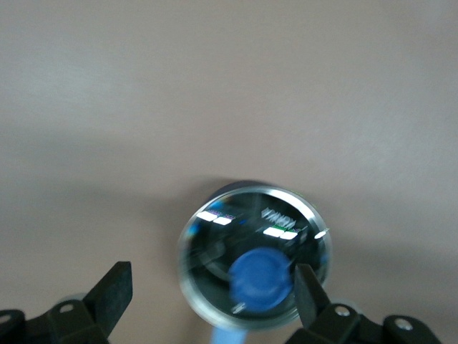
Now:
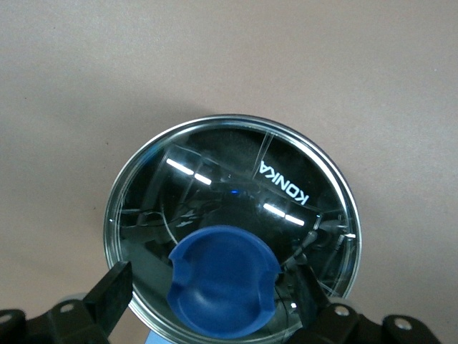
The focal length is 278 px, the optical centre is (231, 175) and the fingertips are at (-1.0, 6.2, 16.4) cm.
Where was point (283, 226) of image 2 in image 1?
[283, 242]
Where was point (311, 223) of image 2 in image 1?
[299, 236]
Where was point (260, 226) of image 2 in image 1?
[271, 244]
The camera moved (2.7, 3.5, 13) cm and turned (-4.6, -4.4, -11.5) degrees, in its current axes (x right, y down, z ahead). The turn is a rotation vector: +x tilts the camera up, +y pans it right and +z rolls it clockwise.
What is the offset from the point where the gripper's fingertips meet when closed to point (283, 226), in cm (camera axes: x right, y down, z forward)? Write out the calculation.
In image 1: (283, 242)
Lens distortion: small
Without the rotation = (283, 242) rotated by (4.6, 4.4, 11.5) degrees = (292, 231)
Disparity in x = 292 − 283 = 9 px, too small to triangulate
Depth ≈ 20.4 cm
Right of the camera = (x − centre x) × depth / focal length = (283 − 231) × 20.4 / 278 = 3.8 cm
Down from the camera = (y − centre y) × depth / focal length = (226 − 175) × 20.4 / 278 = 3.7 cm
Offset = (right, down, depth) − fingertips = (3.8, 3.7, 20.4) − (-1.0, 6.2, 16.4) = (4.8, -2.5, 4.0) cm
Is that point where the fingertips would close? no
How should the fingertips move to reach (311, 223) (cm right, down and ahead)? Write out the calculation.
In image 1: (299, 236)
Lens distortion: small, but the point shifts too little to triangulate reliably
Depth ≈ 19.3 cm
Right of the camera = (x − centre x) × depth / focal length = (311 − 231) × 19.3 / 278 = 5.6 cm
Down from the camera = (y − centre y) × depth / focal length = (223 − 175) × 19.3 / 278 = 3.3 cm
Offset = (right, down, depth) − fingertips = (5.6, 3.3, 19.3) − (-1.0, 6.2, 16.4) = (6.6, -2.9, 2.9) cm
Is that point where the fingertips would close? no
